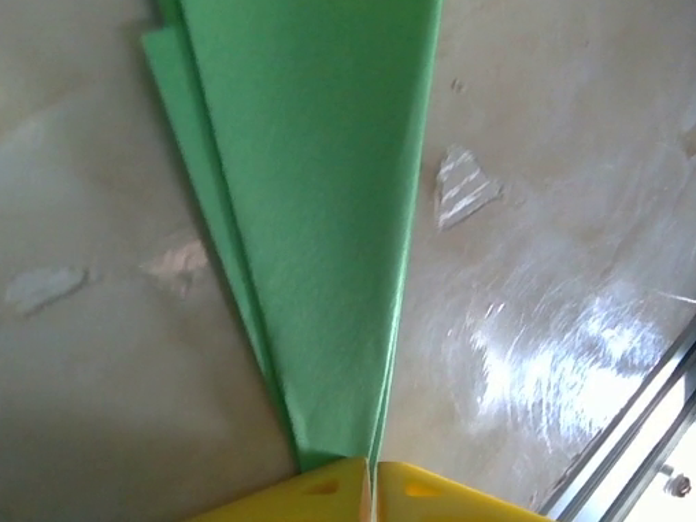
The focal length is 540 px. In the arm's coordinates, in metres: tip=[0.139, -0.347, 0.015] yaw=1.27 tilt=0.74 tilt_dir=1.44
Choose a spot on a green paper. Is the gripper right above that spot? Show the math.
Green paper: pixel (322, 204)
Spot straight below the gripper: (361, 480)
Gap right in the image ~ -0.010 m
Gap up in the image ~ 0.051 m
Image right, in the arm's axes = (cos(yaw), sin(yaw)) = (cos(1.27), sin(1.27)) = (0.296, 0.955)
Image up, in the arm's axes = (-sin(yaw), cos(yaw)) = (-0.955, 0.296)
Move = gap right * image right + gap up * image up = -0.010 * (0.296, 0.955) + 0.051 * (-0.955, 0.296) = (-0.052, 0.006) m
New position = tip + move = (0.139, -0.347) + (-0.052, 0.006) = (0.087, -0.341) m
Length of the move = sqrt((-0.052)**2 + 0.006**2) = 0.052 m
Lined up (within 0.02 m)? 0.052 >= 0.02, so no
